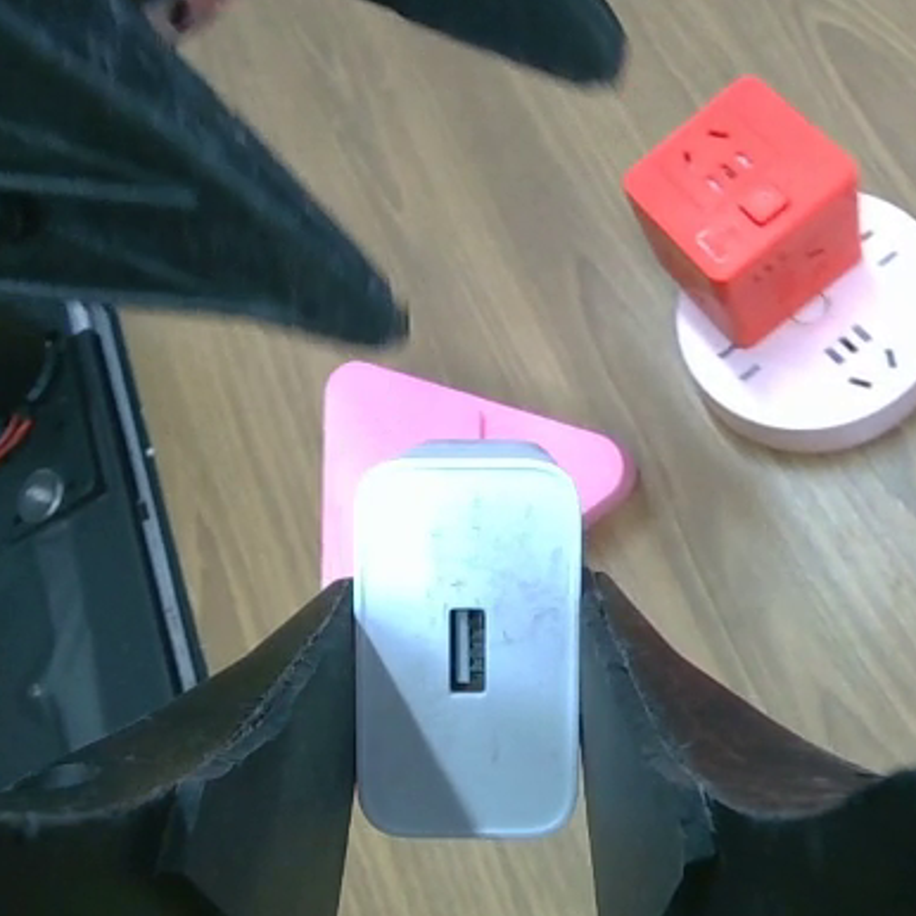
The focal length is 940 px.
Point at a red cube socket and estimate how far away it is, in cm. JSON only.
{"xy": [746, 200], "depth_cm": 30.9}
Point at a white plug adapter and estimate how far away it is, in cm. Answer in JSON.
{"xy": [850, 366], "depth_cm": 34.3}
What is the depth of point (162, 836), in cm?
6.3
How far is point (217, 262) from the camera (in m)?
0.15
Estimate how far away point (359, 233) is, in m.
0.49
